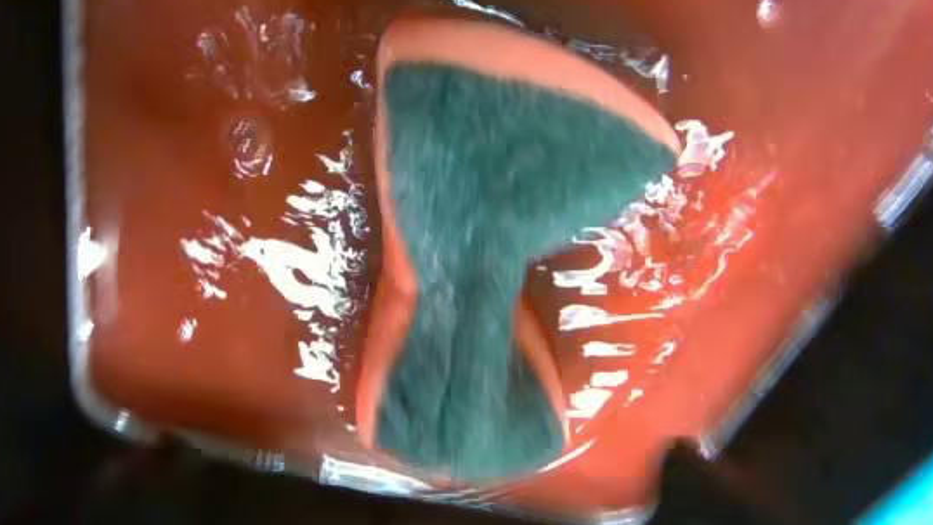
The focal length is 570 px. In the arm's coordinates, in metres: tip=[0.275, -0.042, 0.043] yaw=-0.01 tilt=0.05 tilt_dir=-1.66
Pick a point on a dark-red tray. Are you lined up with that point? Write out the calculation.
Dark-red tray: pixel (198, 156)
Spot straight below the gripper: (421, 368)
Gap right in the image ≈ -0.048 m
Gap up in the image ≈ 0.037 m
Image right, in the arm's axes = (cos(yaw), sin(yaw)) = (cos(-0.01), sin(-0.01)) = (1.000, -0.010)
Image up, in the arm's axes = (-sin(yaw), cos(yaw)) = (0.010, 1.000)
Move = gap right * image right + gap up * image up = -0.048 * (1.000, -0.010) + 0.037 * (0.010, 1.000) = (-0.048, 0.037) m
Goal = tip + move = (0.275, -0.042) + (-0.048, 0.037) = (0.227, -0.005) m
Length of the move = sqrt((-0.048)^2 + 0.037^2) = 0.061 m
Lined up (within 0.02 m)? 0.061 >= 0.02, so no
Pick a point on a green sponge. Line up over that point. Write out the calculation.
Green sponge: pixel (502, 279)
Spot straight below the gripper: (421, 368)
Gap right in the image ≈ 0.015 m
Gap up in the image ≈ 0.021 m
Image right, in the arm's axes = (cos(yaw), sin(yaw)) = (cos(-0.01), sin(-0.01)) = (1.000, -0.010)
Image up, in the arm's axes = (-sin(yaw), cos(yaw)) = (0.010, 1.000)
Move = gap right * image right + gap up * image up = 0.015 * (1.000, -0.010) + 0.021 * (0.010, 1.000) = (0.015, 0.021) m
Goal = tip + move = (0.275, -0.042) + (0.015, 0.021) = (0.290, -0.021) m
Length of the move = sqrt(0.015^2 + 0.021^2) = 0.026 m
Lined up before the move (within 0.02 m)? 0.026 >= 0.02, so no
